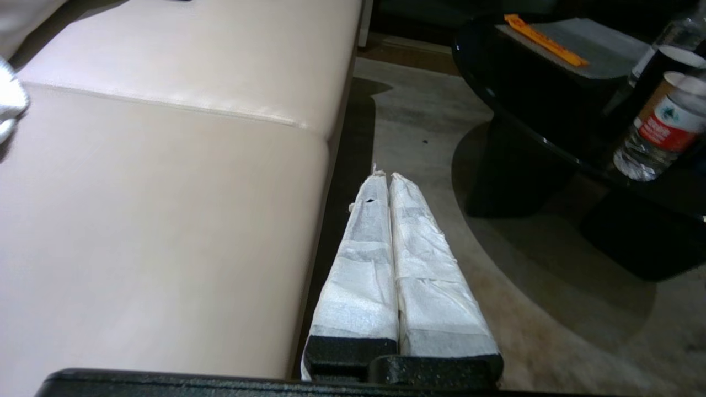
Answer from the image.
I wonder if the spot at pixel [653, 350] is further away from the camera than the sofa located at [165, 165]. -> yes
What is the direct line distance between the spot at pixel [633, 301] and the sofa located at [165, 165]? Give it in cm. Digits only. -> 113.4
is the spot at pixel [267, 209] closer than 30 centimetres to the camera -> no
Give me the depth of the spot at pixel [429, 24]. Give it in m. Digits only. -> 1.829
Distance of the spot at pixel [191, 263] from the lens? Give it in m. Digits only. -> 0.345
